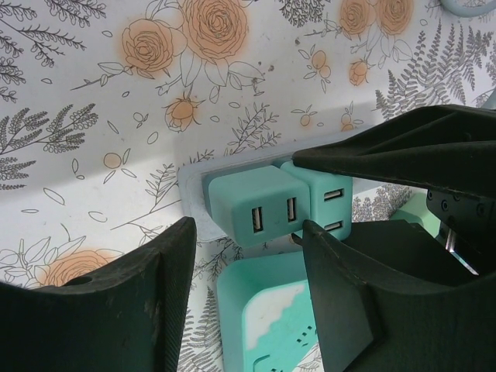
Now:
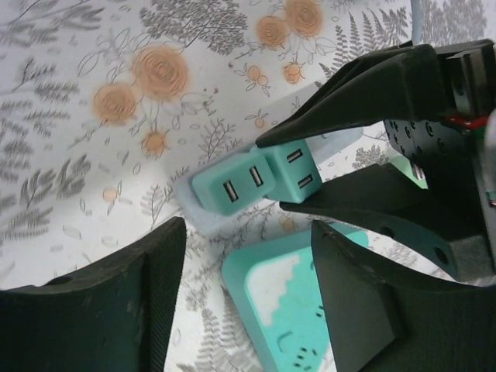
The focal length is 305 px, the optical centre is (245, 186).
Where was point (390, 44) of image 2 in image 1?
[462, 71]
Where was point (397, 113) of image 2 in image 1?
moved
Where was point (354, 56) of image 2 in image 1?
[425, 73]
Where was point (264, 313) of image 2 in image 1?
[251, 337]
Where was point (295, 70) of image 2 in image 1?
[362, 70]
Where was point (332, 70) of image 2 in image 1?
[398, 82]
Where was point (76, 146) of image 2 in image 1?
[84, 89]
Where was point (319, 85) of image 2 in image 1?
[379, 97]
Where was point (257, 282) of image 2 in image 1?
[257, 308]
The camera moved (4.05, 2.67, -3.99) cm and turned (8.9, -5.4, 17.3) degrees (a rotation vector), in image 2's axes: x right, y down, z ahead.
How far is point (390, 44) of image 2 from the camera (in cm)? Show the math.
Same point in image 1: (462, 71)
Lens distortion: small
With the camera's turn undone = (462, 71) rotated by (-8.9, 5.4, -17.3) degrees = (454, 54)
Disparity in x = 454 - 390 = 64 px
Pixels from centre = 454 - 245 = 209 px
Depth = (focal length × move right - pixels from centre × move ahead) / disparity = (305 × 4.05 - 209 × (-3.99)) / 64 = (1235.25 - (-833.91)) / 64 = 2069.16 / 64 = 32.3 cm
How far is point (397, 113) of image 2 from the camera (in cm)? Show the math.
Same point in image 1: it moved, so can't triangulate
Depth by eye ≈ 10.7 cm
